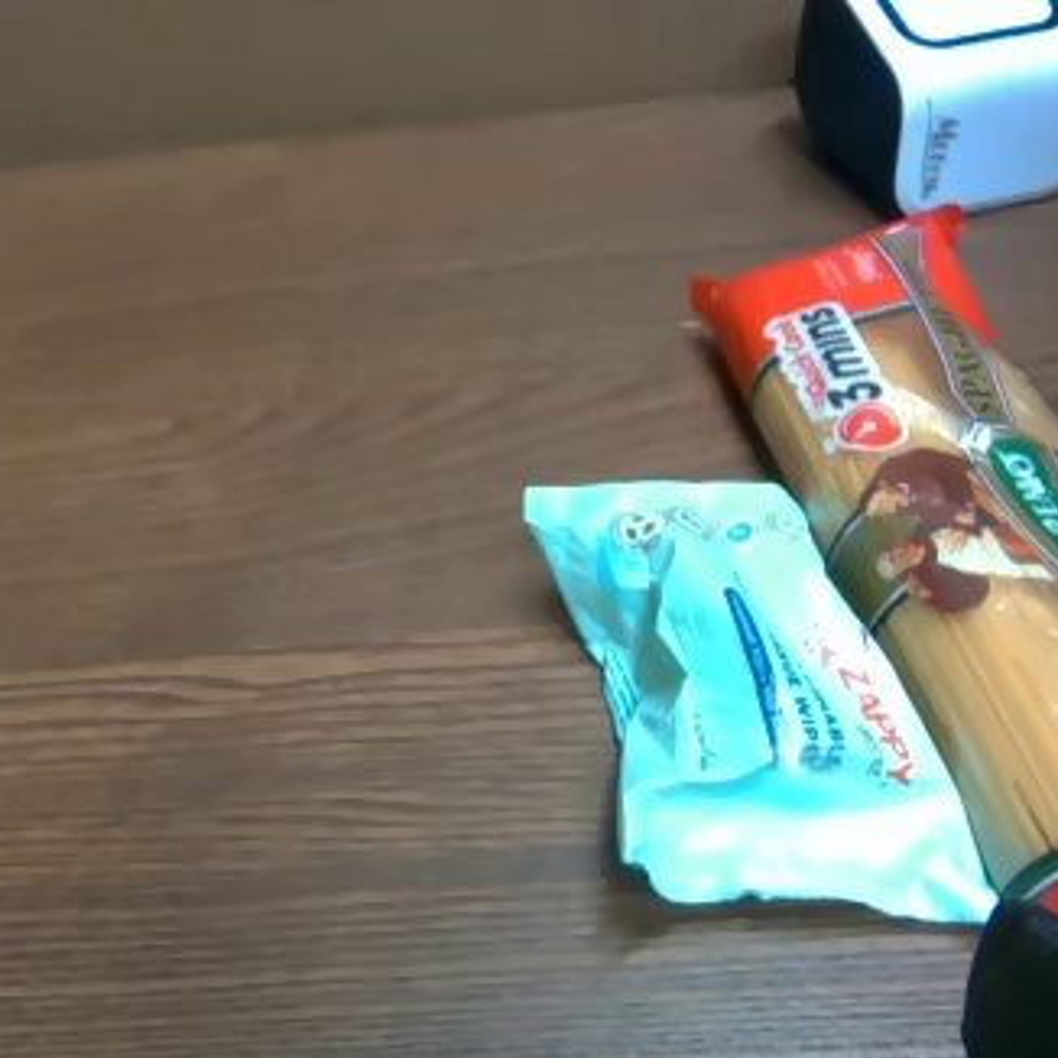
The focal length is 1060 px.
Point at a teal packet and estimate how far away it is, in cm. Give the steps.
Pixel: (790, 796)
Edges: (620, 743), (892, 667)
Apparent size = sqrt((892 - 620)**2 + (743 - 667)**2) = 282 px
Actual size ~ 6.8 cm
Depth = focal length * actual size / apparent size = 1060 * 6.8 / 282 = 25.6 cm
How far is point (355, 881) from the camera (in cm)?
25.4
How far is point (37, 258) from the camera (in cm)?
50.2
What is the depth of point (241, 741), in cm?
28.6
